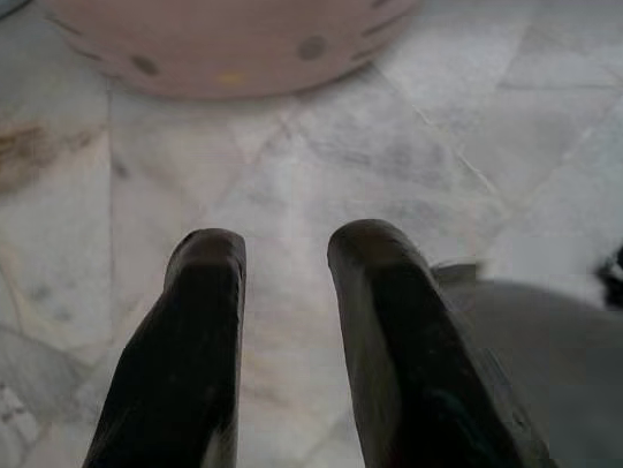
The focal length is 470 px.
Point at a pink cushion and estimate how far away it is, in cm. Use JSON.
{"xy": [202, 20], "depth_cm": 43.9}
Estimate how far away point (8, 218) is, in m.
0.701
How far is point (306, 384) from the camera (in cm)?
63.4
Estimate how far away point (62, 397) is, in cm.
67.6
